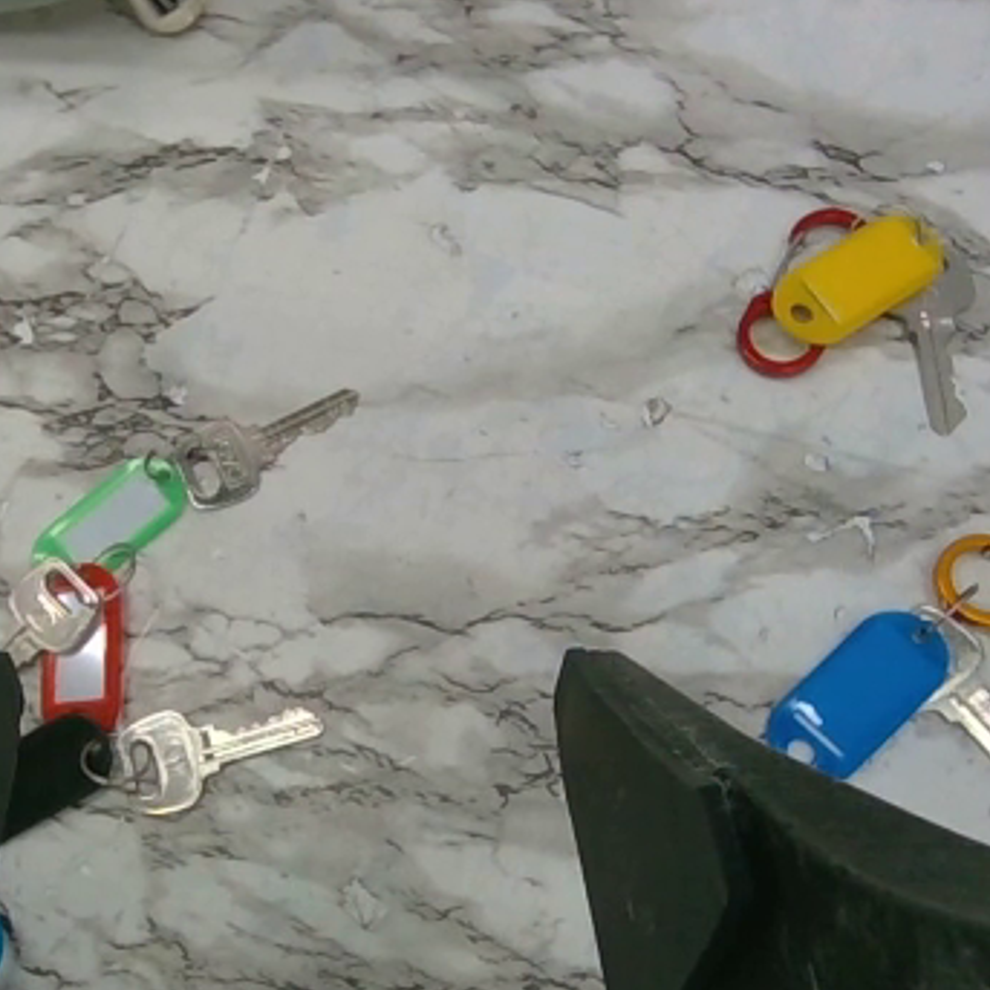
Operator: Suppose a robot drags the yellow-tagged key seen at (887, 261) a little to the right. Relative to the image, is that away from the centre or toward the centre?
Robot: away from the centre
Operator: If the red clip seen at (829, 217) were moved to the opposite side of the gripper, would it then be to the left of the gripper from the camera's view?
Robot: yes
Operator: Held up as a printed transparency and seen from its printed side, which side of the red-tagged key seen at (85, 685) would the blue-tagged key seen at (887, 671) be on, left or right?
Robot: right
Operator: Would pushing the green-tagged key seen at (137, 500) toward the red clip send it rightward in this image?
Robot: yes
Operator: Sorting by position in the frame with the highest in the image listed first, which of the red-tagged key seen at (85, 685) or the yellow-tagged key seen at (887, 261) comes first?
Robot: the yellow-tagged key
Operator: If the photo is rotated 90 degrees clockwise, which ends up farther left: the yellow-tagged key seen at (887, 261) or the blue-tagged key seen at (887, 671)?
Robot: the blue-tagged key
